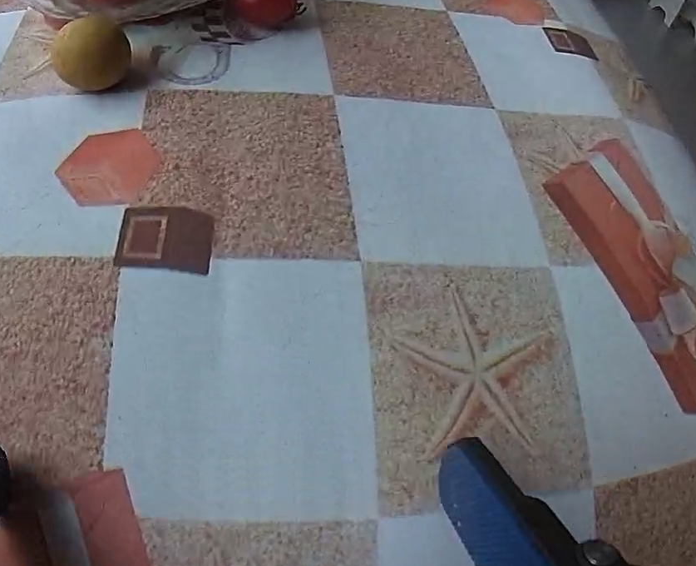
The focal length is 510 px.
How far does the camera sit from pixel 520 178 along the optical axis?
162 millimetres

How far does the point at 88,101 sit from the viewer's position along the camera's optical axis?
14.6 centimetres

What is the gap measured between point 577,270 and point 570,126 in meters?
0.064

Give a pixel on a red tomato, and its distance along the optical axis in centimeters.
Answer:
[266,0], 16.7 centimeters

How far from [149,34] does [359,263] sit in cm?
12.1

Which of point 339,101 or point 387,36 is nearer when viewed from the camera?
point 339,101

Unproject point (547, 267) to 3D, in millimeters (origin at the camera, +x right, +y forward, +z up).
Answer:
(62, 148, 5)

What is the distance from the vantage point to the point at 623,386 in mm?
134

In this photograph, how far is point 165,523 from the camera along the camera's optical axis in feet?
0.319

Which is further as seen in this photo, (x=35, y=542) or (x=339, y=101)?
(x=339, y=101)

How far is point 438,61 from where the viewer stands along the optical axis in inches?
7.32

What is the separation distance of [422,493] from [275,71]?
14.0 cm

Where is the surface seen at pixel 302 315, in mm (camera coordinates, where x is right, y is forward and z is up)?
(-11, 127, -8)

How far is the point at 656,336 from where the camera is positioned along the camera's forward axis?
143 mm

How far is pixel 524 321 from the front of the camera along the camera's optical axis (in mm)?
138

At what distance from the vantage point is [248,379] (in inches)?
4.58

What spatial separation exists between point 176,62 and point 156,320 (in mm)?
99

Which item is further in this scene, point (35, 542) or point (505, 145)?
point (505, 145)
